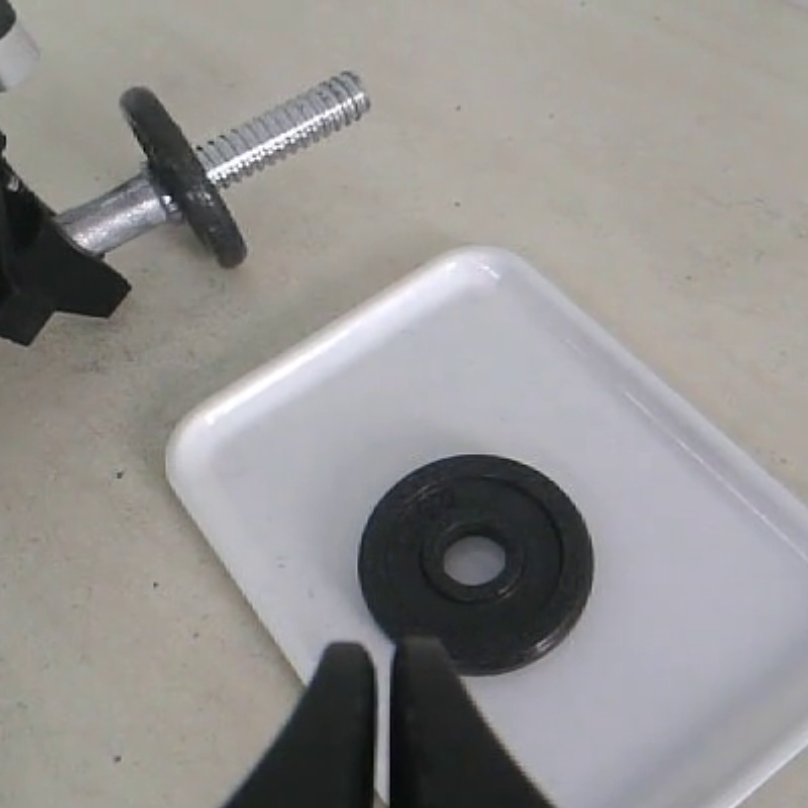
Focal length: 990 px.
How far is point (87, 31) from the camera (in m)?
0.62
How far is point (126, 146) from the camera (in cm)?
56.1
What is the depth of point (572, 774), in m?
0.35
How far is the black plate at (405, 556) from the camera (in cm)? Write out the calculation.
Real span ≈ 9.0 cm
Edge pixels: (375, 511), (582, 611)
Span in pixels = sqrt((582 - 375)^2 + (611 - 511)^2) = 230 px
Distance from the camera = focal length * real span / span in pixels = 990 * 9.0 / 230 = 38.7 cm
